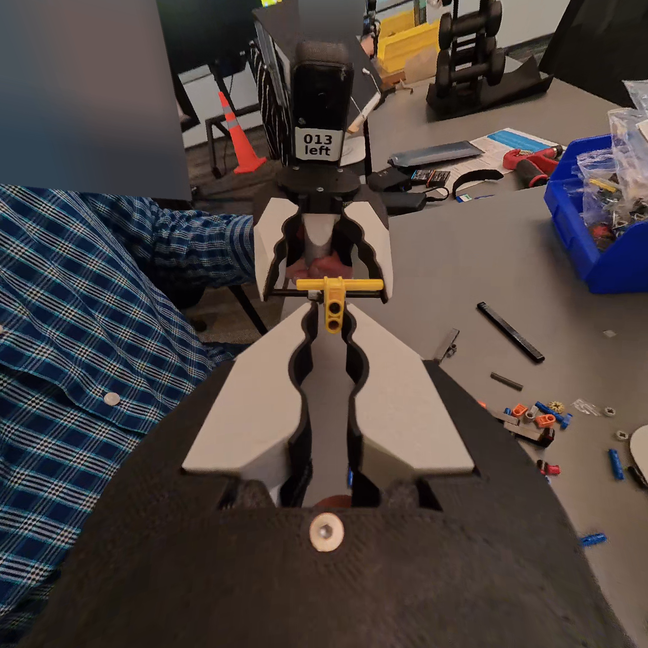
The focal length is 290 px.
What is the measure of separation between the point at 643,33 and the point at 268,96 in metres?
1.571

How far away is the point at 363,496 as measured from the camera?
0.860 ft

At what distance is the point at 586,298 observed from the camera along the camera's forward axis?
0.344 m

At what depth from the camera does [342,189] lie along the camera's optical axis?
0.245 m

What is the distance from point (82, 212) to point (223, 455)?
293mm

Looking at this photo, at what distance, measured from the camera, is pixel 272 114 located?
1.772m

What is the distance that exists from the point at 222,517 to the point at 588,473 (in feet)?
1.033

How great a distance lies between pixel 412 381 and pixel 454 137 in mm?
967

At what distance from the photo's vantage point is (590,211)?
374mm

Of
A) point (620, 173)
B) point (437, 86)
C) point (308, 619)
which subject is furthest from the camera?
point (437, 86)

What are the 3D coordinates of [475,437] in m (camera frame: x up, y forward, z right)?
(-0.028, 0.069, 0.037)

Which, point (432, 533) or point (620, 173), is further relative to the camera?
point (620, 173)

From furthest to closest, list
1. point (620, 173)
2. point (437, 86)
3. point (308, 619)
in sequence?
point (437, 86) > point (620, 173) > point (308, 619)

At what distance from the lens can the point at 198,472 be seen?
0.205 feet

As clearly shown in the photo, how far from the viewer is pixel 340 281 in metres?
0.135

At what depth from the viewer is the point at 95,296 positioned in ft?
0.788

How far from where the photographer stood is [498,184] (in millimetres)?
593

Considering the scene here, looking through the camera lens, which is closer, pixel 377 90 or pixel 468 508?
pixel 468 508

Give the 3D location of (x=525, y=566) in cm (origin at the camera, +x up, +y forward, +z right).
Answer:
(-3.8, 4.4, 3.2)

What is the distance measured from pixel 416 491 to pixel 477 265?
1.469 feet

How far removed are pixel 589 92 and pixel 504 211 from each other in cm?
71.1

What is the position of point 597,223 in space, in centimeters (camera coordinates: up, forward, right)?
(12.7, 36.5, 35.0)

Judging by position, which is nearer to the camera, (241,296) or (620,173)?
(620,173)
